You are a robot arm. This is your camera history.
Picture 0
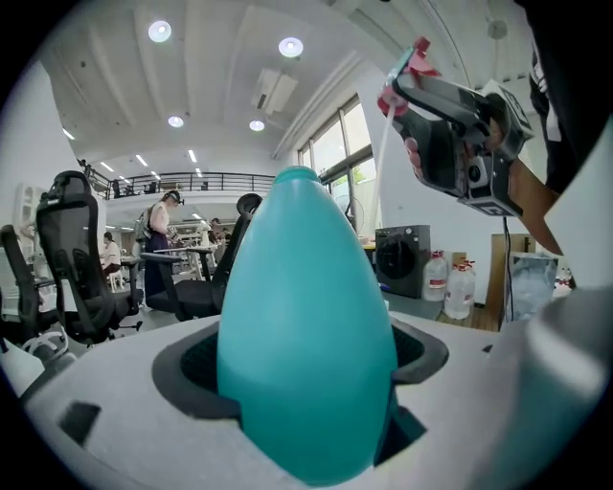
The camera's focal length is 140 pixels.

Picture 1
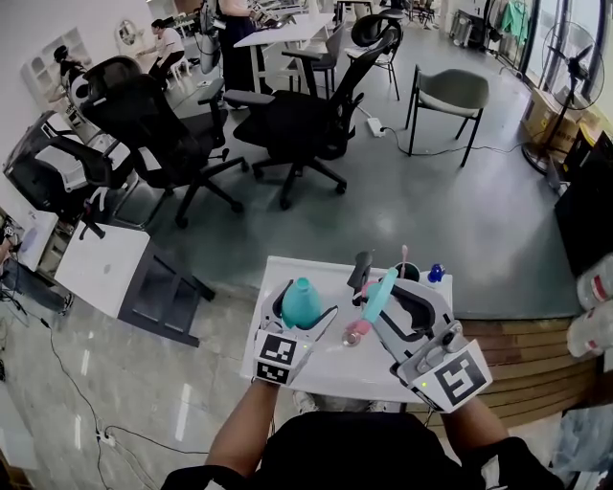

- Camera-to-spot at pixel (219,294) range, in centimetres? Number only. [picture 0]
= 73.8
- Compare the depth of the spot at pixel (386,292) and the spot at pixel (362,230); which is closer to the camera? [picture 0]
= spot at pixel (386,292)
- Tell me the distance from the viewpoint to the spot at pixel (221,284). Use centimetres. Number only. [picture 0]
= 75.1
